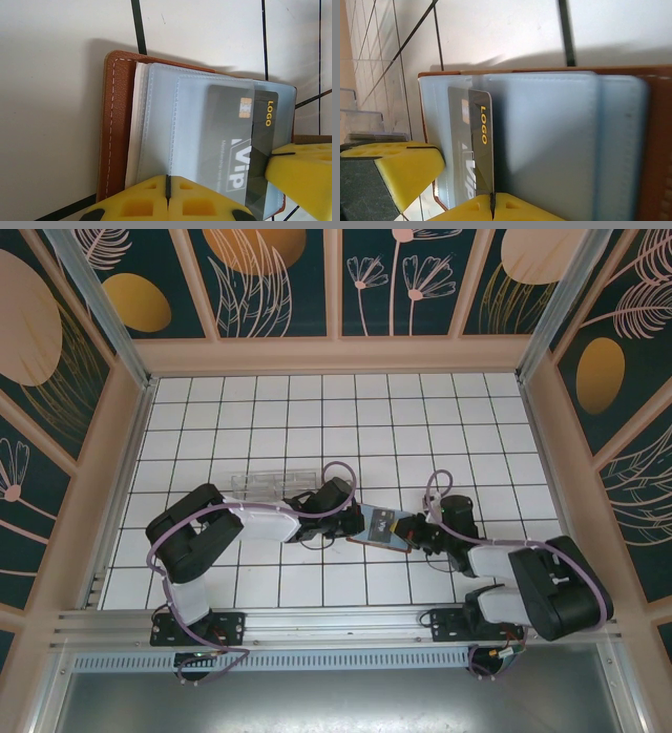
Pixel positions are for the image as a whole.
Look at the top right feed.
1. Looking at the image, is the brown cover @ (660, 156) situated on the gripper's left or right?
right
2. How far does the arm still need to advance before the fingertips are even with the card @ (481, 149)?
around 1.1 centimeters
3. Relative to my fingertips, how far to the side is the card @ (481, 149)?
left 0.5 centimeters
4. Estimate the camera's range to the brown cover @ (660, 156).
around 5.4 centimeters
